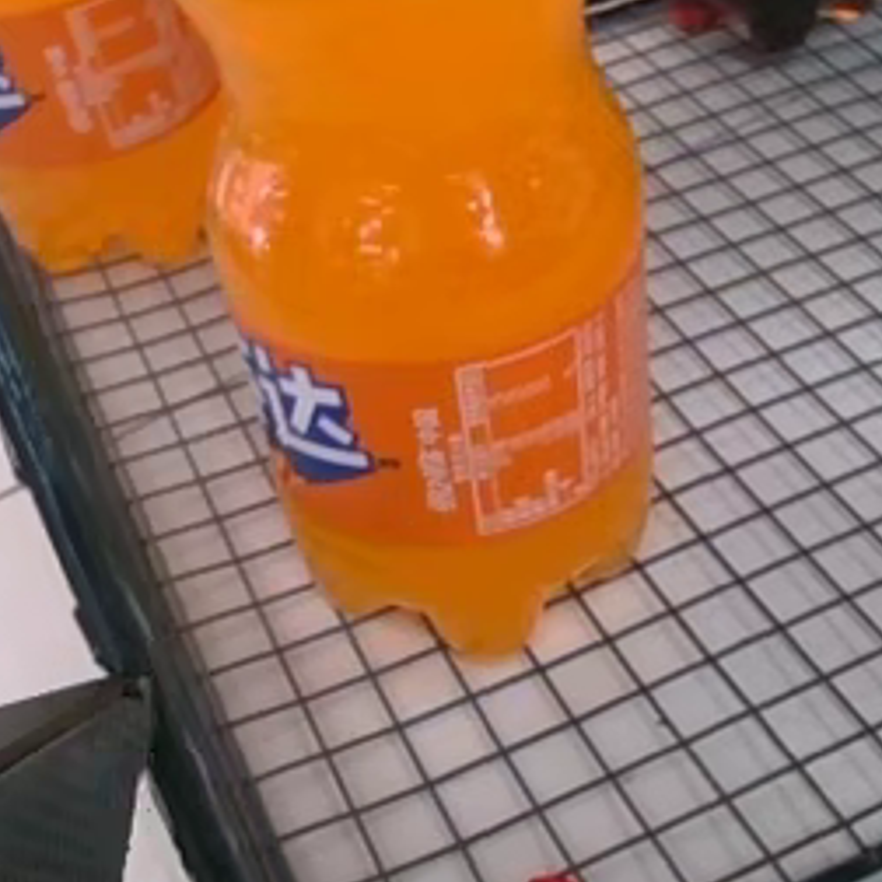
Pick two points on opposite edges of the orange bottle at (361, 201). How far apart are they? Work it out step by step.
Actual span ≈ 5.9 cm
Edges: (209, 213), (642, 181)
Apparent span = √((642 − 209)² + (213 − 181)²) = 434 px
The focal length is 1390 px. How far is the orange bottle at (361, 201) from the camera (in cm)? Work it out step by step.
Depth = focal length × actual span ÷ apparent span = 1390 × 5.9 ÷ 434 = 18.9 cm
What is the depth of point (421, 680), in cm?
23.2
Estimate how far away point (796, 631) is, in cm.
22.9
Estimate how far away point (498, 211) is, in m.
0.176
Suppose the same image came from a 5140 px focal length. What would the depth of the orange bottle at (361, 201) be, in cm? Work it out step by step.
Depth = focal length × actual span ÷ apparent span = 5140 × 5.9 ÷ 434 = 69.9 cm
